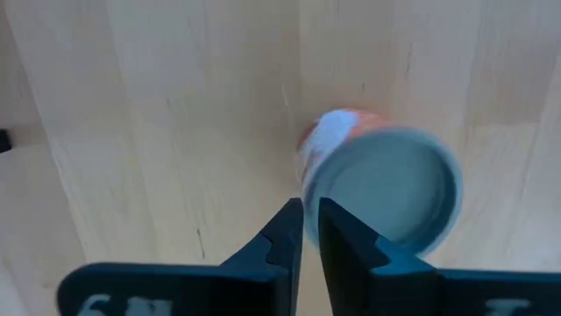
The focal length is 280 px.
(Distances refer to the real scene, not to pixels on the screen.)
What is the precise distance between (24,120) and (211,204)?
0.11 meters

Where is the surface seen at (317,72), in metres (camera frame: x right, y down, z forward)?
(0.018, -0.047, 0.149)

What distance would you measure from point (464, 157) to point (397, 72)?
6.8 cm

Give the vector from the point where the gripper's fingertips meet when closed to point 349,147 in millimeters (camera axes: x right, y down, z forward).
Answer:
(16, -25, 1)

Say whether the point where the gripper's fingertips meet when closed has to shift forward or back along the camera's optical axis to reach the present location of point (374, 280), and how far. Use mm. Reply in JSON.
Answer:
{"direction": "back", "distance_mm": 55}

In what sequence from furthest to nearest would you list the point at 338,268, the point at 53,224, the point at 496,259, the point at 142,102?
the point at 496,259 → the point at 53,224 → the point at 142,102 → the point at 338,268

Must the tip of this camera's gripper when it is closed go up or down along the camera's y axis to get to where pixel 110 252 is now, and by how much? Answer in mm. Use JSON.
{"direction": "down", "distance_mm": 39}

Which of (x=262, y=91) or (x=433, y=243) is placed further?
(x=262, y=91)

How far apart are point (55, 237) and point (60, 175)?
0.04 meters

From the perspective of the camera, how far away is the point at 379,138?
0.11 m

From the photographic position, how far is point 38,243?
17.3 cm

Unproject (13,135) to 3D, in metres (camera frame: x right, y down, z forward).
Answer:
(-0.146, -0.014, 0.152)

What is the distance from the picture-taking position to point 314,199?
0.11m

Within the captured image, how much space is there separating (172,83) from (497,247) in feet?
0.76

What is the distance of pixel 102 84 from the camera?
14.6 cm

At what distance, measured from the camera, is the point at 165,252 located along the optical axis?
0.18 meters

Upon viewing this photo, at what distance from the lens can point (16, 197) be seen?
163 millimetres

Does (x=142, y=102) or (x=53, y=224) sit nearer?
(x=142, y=102)

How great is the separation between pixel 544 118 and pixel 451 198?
99mm

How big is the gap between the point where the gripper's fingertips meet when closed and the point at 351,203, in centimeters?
2.2

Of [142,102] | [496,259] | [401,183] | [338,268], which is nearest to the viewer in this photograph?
[338,268]

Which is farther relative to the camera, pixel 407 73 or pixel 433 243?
pixel 407 73

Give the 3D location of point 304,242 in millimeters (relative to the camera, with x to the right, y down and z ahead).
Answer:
(14, 52, 183)

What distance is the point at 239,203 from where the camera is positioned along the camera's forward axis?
0.17 m

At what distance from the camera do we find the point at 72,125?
15.2 cm

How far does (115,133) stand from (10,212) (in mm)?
83

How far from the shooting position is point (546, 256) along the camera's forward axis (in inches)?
7.77
